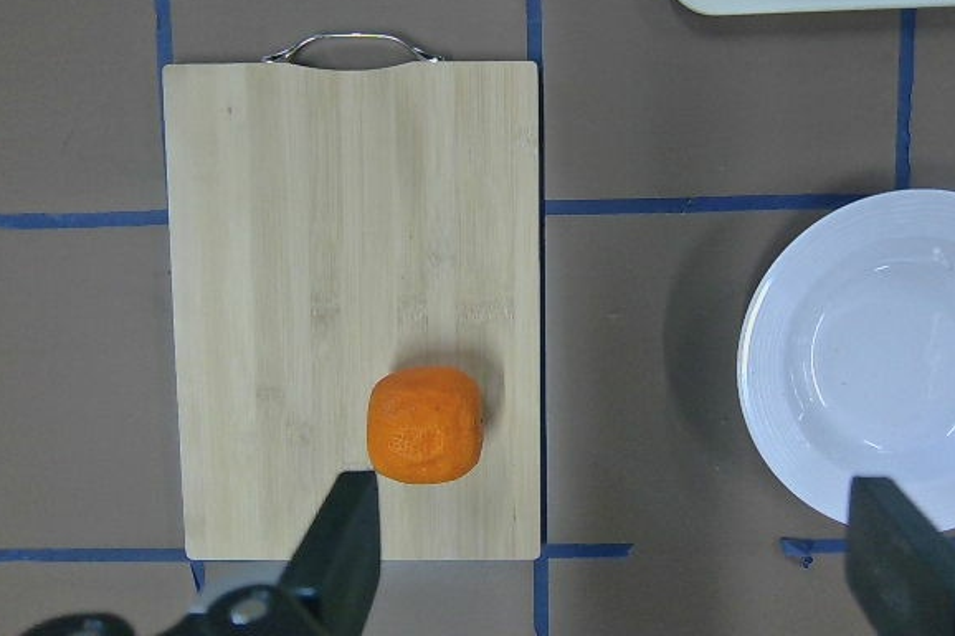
check: width of the orange < 9 cm? (Y/N) Y
What's the camera depth reading for the white round plate (centimeters)? Reply in plain English. In camera coordinates, the white round plate has a depth of 50.1 cm.
